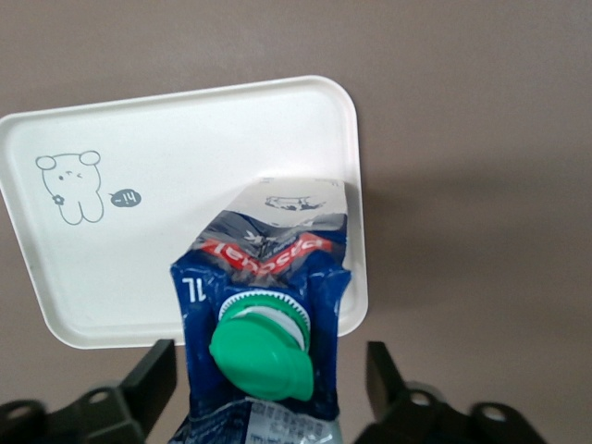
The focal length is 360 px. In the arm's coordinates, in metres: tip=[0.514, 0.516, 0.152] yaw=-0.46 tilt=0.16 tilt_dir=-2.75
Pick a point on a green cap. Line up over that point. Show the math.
Green cap: pixel (261, 355)
Going straight down, the gripper lands at: (274, 353)
Offset right in the picture ≈ 0.002 m
Offset up in the picture ≈ 0.025 m
Picture right, in the arm's axes = (cos(yaw), sin(yaw)) = (cos(-0.46), sin(-0.46)) = (0.896, -0.444)
Picture up, in the arm's axes = (-sin(yaw), cos(yaw)) = (0.444, 0.896)
Move = offset right × picture right + offset up × picture up = 0.002 × (0.896, -0.444) + 0.025 × (0.444, 0.896) = (0.013, 0.022) m
Goal = tip + move = (0.514, 0.516) + (0.013, 0.022) = (0.527, 0.538) m
Distance to move = √(0.013² + 0.022²) = 0.026 m
Lined up to begin with (within 0.02 m)? 0.026 ≥ 0.02, so no
